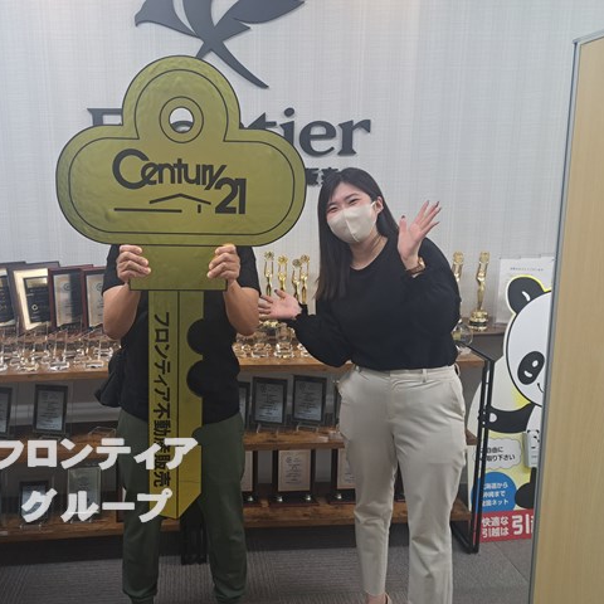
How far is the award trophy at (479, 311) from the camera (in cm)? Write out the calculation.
Endpoints: (480, 252), (480, 330)
Actual size: about 37.3 cm
Size in pixels = 330 - 252 = 78 px
Focal length: about 560 px
Distance = focal length * actual size / size in pixels = 560 * 37.3 / 78 = 267.8 cm
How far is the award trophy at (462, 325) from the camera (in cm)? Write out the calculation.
Endpoints: (457, 251), (461, 351)
Actual size: about 47.6 cm
Size in pixels = sqrt((461 - 457)^2 + (351 - 251)^2) = 100 px
Distance = focal length * actual size / size in pixels = 560 * 47.6 / 100 = 266.6 cm
